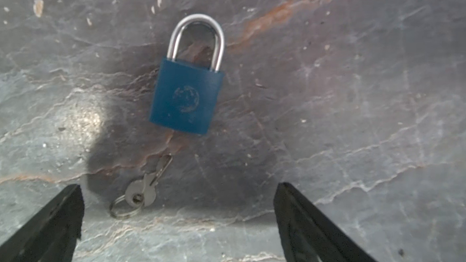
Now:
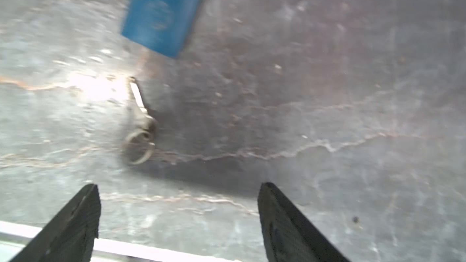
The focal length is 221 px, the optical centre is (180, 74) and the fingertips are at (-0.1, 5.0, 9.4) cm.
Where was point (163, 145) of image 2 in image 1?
[200, 213]
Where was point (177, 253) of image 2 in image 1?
out of view
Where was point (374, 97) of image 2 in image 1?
[399, 134]
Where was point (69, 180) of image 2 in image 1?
out of view
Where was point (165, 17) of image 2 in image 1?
[192, 99]
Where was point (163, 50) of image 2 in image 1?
[193, 129]
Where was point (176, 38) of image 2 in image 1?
[204, 116]
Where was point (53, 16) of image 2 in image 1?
[75, 108]
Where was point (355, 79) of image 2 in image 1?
[378, 121]
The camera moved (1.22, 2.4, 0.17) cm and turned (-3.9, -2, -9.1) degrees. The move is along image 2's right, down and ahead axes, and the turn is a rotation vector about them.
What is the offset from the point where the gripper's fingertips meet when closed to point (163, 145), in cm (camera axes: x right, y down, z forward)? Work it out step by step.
In image 1: (200, 213)
Lens distortion: small
Without the rotation = (200, 213) rotated by (3.9, 2, 9.1) degrees = (187, 195)
Parallax in y = 195 - 145 = 50 px
Pixels from centre = 195 - 74 = 121 px
Depth = (focal length * move down - pixels from centre * move ahead) / parallax = (221 * 2.4 - 121 * 0.17) / 50 = (530.4 - 20.57) / 50 = 509.83 / 50 = 10.2 cm
Right of the camera: about -0.8 cm
Down from the camera: about 3.1 cm
Offset = (right, down, depth) - fingertips = (-0.8, 3.1, 10.2) - (-0.1, 5.0, 9.4) = (-0.7, -1.9, 0.8) cm
Is that point where the fingertips would close? no
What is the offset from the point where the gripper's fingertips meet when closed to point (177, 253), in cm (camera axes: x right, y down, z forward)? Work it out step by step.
In image 1: out of view, so can't triangulate
Depth: about 12.9 cm
Right of the camera: about -0.2 cm
Down from the camera: about 9.8 cm
Offset = (right, down, depth) - fingertips = (-0.2, 9.8, 12.9) - (-0.1, 5.0, 9.4) = (-0.1, 4.8, 3.5) cm
Is that point where the fingertips would close? no
